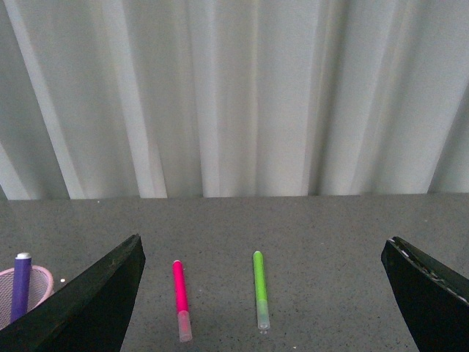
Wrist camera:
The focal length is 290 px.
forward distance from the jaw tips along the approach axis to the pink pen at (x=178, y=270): 0.241 m
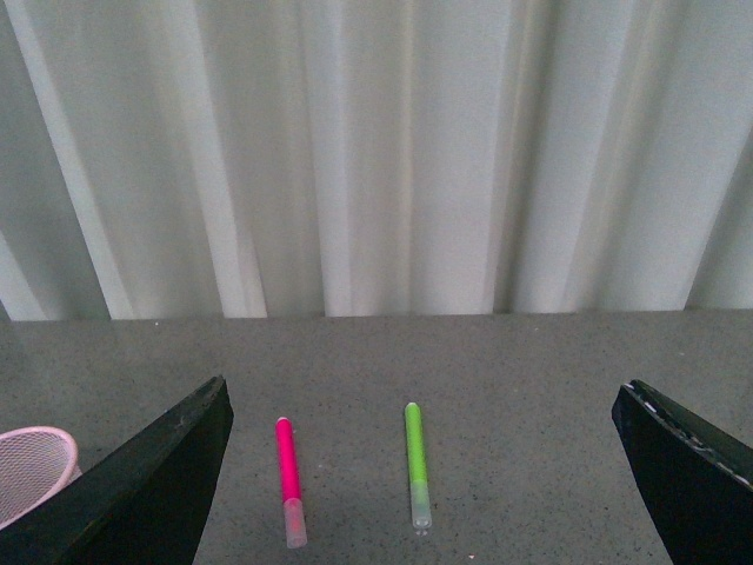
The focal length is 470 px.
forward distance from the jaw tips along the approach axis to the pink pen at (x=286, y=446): 0.226 m
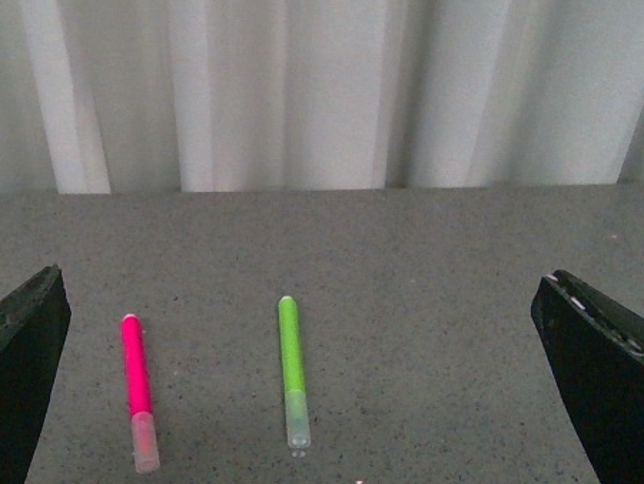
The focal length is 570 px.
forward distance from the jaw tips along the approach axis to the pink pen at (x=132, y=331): 0.248 m
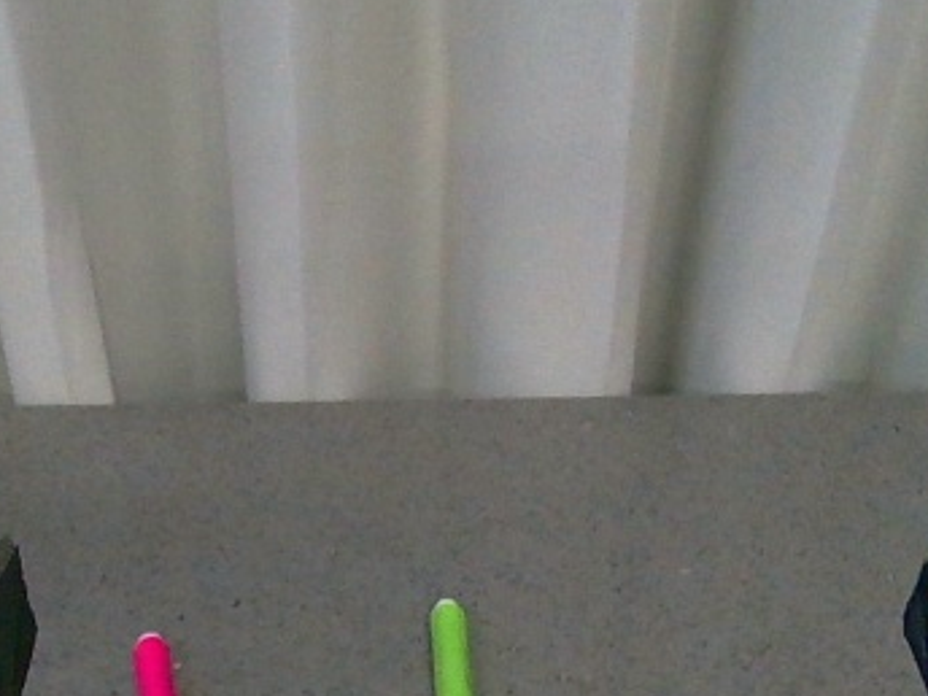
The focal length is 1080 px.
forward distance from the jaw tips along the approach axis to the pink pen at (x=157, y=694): 0.229 m
